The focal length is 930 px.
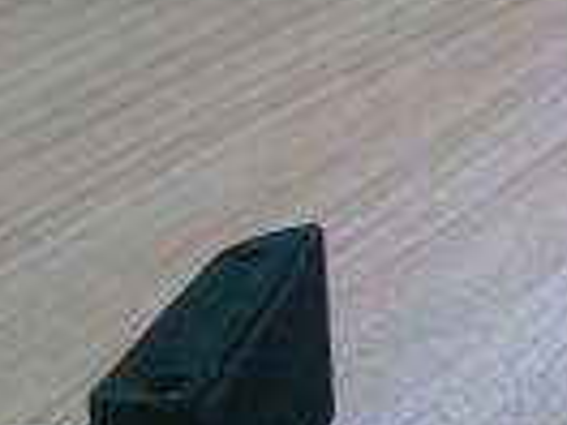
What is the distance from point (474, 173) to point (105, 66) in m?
0.080

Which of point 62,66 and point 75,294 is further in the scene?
point 62,66

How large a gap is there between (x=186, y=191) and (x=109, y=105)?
30 millimetres

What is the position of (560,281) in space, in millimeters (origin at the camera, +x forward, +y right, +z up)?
(150, 46, -11)

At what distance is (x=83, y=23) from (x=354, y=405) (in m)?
0.112

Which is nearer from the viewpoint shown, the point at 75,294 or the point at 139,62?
the point at 75,294

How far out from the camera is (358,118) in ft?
0.600

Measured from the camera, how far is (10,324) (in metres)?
0.162

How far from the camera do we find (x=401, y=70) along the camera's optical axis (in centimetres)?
19.1

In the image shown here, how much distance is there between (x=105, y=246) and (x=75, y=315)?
0.56 inches

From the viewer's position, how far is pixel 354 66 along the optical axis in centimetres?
19.4

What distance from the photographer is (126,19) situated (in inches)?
8.39

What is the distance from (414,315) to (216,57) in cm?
7.8

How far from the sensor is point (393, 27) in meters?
0.201

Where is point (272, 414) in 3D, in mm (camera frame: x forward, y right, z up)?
(84, -1, -18)

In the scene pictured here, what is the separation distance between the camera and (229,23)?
208 mm

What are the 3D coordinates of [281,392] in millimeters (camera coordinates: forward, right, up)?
(86, 0, -16)

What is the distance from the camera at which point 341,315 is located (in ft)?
0.501

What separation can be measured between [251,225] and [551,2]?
0.285ft

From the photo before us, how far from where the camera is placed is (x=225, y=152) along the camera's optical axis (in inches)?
7.15
